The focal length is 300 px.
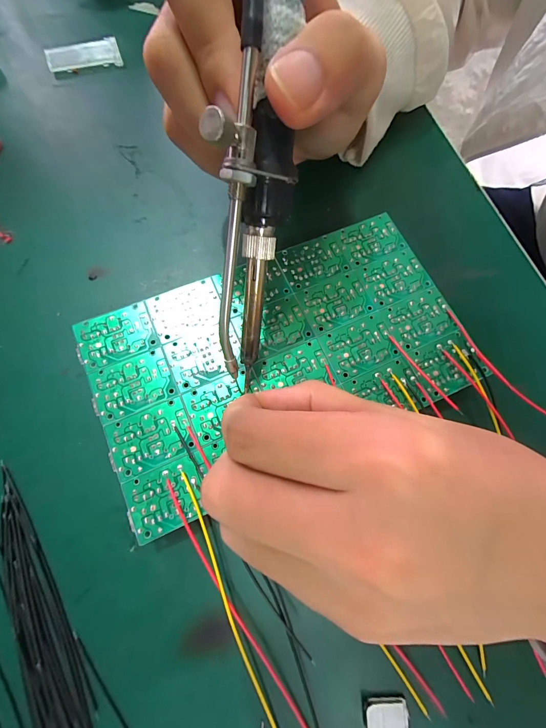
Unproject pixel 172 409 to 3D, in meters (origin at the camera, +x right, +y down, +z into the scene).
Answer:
(-0.045, 0.020, 0.135)

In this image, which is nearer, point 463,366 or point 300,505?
point 300,505

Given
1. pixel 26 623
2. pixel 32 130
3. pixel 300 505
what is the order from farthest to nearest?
pixel 32 130
pixel 26 623
pixel 300 505

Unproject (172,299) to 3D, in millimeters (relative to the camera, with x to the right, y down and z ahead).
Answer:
(-50, -32, 150)

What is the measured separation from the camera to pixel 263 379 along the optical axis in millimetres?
141

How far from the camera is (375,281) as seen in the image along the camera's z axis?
158 millimetres

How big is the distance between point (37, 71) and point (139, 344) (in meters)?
0.222

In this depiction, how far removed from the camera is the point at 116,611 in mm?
124

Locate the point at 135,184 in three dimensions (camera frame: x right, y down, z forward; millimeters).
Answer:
(-84, -110, 185)

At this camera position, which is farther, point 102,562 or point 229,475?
point 102,562

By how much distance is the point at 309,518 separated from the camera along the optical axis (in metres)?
0.071

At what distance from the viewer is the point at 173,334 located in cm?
14.5

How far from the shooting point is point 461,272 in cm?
17.8

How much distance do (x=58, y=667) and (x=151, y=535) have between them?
0.200 ft

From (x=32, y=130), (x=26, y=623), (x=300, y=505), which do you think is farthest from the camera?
(x=32, y=130)

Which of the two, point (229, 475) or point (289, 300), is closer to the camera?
point (229, 475)

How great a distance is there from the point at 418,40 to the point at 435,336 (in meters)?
0.165

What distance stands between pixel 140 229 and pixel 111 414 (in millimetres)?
111

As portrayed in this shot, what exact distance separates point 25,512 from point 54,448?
0.028 meters

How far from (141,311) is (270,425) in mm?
99

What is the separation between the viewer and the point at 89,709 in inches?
4.50

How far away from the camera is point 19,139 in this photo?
0.190m

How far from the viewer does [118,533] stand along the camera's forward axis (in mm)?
132
